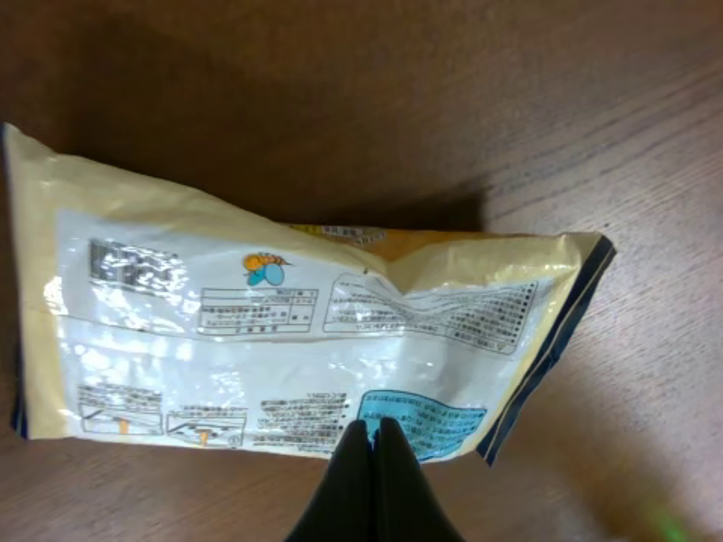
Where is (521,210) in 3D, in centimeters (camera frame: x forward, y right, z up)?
(22.1, 7.3, 2.8)

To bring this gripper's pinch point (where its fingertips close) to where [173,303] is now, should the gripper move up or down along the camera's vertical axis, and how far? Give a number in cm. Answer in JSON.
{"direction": "up", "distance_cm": 2.3}

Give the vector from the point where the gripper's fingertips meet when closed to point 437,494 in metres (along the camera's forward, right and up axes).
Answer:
(0.172, 0.040, -0.089)

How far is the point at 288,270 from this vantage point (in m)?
0.158

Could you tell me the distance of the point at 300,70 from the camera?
188 mm

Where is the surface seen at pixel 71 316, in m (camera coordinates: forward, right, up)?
(0.162, -0.094, -0.015)

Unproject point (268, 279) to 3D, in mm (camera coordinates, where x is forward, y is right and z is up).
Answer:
(159, -30, -3)

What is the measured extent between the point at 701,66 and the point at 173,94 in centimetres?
22.6

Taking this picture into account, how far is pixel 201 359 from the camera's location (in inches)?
6.83

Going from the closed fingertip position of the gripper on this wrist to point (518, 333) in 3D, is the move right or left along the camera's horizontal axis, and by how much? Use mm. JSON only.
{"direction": "right", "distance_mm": 55}

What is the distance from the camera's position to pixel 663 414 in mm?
277

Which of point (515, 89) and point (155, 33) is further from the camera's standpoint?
point (515, 89)

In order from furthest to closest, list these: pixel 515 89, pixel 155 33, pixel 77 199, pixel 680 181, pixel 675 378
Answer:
pixel 675 378
pixel 680 181
pixel 515 89
pixel 155 33
pixel 77 199

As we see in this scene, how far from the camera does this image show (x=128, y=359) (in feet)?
0.562

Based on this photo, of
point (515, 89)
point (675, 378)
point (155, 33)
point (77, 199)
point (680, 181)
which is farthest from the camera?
point (675, 378)

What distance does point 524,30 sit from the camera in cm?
19.7

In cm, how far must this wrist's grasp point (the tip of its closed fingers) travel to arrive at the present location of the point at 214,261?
8.4

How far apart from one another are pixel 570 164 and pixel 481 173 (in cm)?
4.3

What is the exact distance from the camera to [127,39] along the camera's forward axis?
0.577ft

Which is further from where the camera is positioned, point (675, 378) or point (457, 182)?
point (675, 378)

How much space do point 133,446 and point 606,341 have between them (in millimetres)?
240

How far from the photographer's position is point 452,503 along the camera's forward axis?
0.890 ft

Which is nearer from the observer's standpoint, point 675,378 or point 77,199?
point 77,199

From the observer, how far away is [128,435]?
0.189m

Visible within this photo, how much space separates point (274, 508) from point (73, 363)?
133 millimetres

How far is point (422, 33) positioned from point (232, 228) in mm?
109

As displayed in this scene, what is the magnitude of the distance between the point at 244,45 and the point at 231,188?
5.4 centimetres
